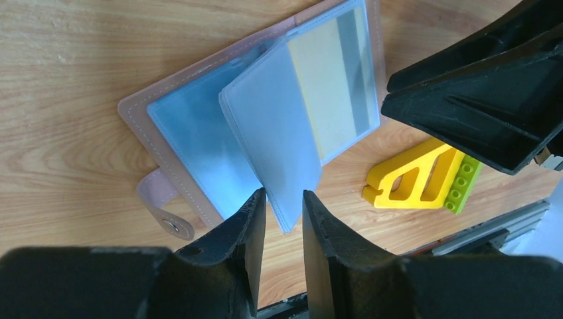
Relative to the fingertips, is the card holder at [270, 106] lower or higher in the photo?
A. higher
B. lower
A
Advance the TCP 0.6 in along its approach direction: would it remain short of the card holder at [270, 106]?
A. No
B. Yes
B
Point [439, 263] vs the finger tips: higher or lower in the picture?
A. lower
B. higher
A
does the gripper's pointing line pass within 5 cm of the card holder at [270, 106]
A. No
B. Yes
B
